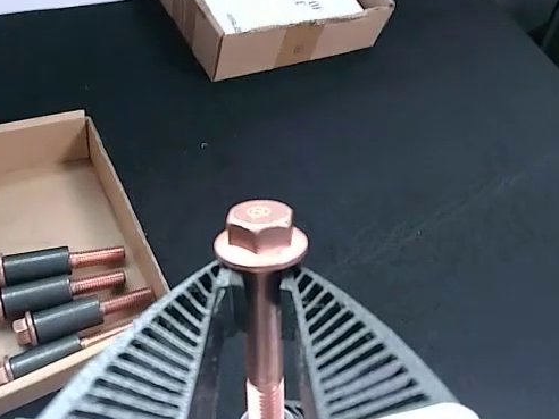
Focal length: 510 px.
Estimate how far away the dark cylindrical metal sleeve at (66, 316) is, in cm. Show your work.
Physical size ~ 1.6 cm
Edges: (63, 304), (72, 332)
Size in the image = sqrt((72 - 63)**2 + (332 - 304)**2) = 29 px
Distance from the camera = focal length * physical size / size in the image = 510 * 1.6 / 29 = 28.1 cm
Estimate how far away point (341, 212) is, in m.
0.381
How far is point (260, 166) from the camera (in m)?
0.378
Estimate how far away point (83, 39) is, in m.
0.379
